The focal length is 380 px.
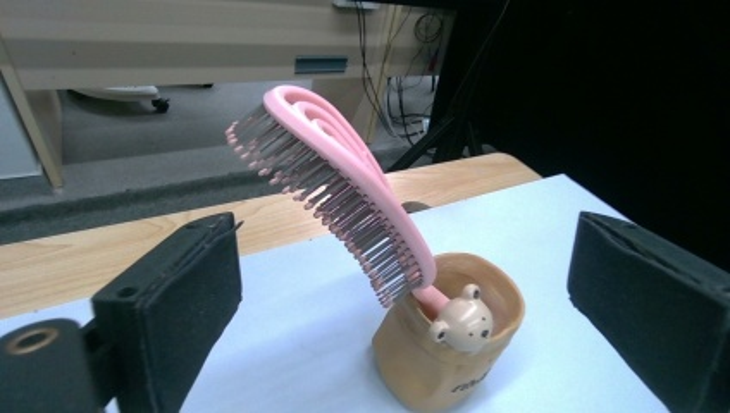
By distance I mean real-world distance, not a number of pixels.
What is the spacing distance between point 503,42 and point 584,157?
497 mm

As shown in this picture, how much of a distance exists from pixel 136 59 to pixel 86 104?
0.717 metres

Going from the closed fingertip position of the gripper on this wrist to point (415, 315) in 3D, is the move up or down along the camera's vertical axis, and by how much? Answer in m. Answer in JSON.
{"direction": "down", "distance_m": 0.054}

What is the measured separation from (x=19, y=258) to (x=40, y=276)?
2.9 centimetres

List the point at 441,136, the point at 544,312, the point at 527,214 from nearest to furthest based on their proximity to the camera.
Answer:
the point at 544,312 < the point at 527,214 < the point at 441,136

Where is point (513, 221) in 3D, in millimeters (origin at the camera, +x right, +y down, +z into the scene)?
(172, 17, 432)

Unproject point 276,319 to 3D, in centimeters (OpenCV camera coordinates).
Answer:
(-6.7, 8.4, 27.8)

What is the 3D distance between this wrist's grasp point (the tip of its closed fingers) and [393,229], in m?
0.035

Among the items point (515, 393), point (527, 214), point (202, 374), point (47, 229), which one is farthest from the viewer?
point (47, 229)

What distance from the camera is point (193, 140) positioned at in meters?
1.541

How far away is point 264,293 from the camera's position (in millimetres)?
294

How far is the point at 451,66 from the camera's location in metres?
1.379

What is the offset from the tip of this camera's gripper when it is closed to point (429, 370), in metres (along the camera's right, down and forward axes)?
(0.028, 0.088, 0.103)

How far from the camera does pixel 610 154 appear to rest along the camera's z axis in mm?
1175

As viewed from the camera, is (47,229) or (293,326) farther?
(47,229)

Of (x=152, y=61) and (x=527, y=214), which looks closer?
(x=527, y=214)

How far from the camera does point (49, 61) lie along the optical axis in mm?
1010

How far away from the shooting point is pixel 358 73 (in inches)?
59.66

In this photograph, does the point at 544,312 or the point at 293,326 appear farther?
the point at 544,312

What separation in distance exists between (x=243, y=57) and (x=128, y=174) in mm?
578

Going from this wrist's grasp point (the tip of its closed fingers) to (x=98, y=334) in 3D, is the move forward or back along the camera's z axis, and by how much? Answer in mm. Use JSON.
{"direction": "back", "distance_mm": 57}

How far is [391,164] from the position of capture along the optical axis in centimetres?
164.9

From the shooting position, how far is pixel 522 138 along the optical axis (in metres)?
1.506

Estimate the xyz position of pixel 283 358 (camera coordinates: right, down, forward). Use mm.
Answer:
(-57, 104, 256)

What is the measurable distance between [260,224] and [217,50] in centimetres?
104.8

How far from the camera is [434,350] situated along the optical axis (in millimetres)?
207

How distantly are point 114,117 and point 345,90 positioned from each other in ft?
3.269
